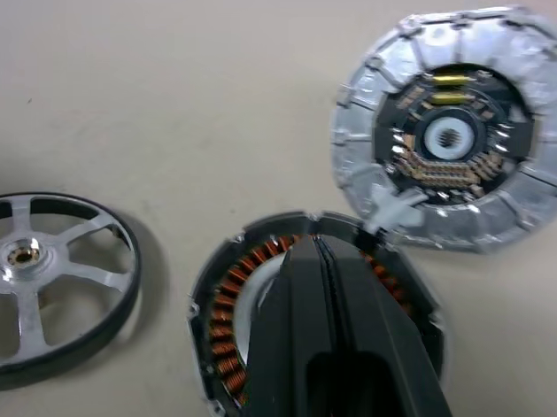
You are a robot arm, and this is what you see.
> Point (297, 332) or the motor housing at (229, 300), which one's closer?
point (297, 332)
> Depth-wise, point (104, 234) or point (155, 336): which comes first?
point (155, 336)
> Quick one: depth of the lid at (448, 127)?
around 13.9 centimeters
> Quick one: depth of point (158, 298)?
around 15.5 centimeters
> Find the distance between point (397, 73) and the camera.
around 13.7 centimeters
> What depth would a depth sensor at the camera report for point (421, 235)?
around 14.5 centimeters
